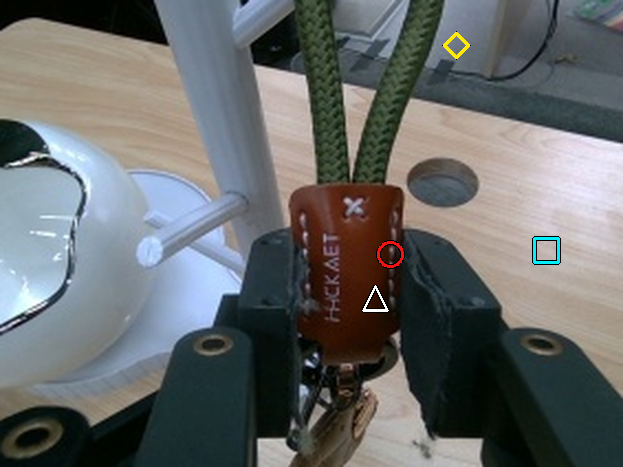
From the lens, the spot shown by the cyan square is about 294 mm away.
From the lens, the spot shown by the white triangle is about 85 mm away.
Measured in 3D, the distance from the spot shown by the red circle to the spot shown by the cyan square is 245 mm.
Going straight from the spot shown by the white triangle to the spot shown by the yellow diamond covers 1750 mm.
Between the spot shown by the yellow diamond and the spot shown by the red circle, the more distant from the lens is the spot shown by the yellow diamond.
